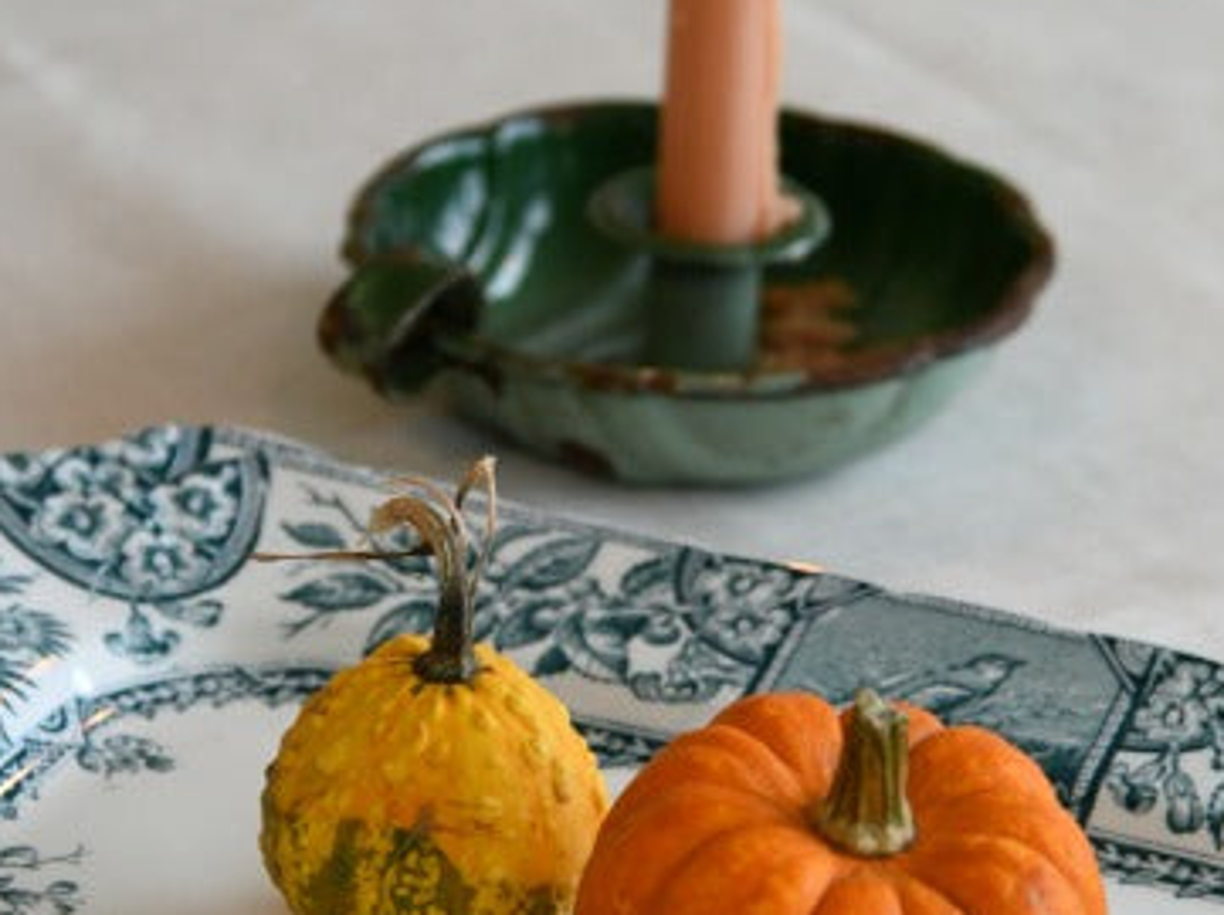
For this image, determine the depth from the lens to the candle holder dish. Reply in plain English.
The camera depth at the candle holder dish is 116.6 centimeters.
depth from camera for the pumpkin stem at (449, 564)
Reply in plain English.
From where the picture was taken, the pumpkin stem at (449, 564) is about 93.5 centimeters away.
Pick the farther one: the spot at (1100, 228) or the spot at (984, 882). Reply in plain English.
Of the spot at (1100, 228) and the spot at (984, 882), the camera is farther from the spot at (1100, 228).
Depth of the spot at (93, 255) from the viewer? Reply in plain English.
Along the camera's viewing axis, the spot at (93, 255) is 123.1 centimeters out.
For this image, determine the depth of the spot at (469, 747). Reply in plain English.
The camera is separated from the spot at (469, 747) by 93.4 centimeters.
